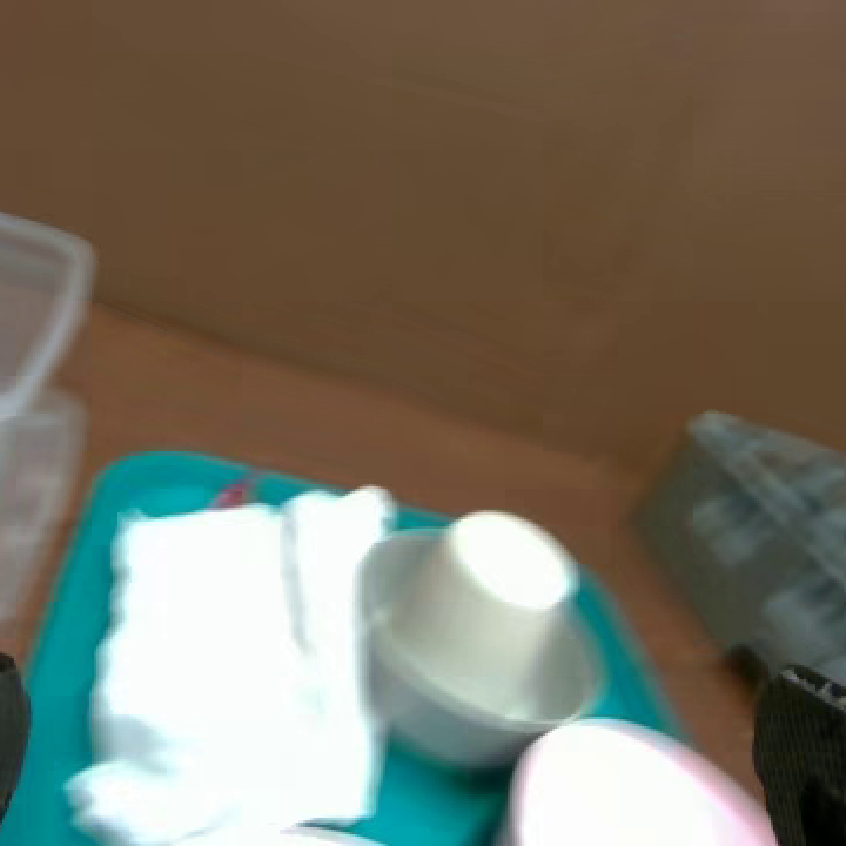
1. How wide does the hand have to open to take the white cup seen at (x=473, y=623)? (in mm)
65 mm
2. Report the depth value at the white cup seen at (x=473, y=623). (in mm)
309 mm
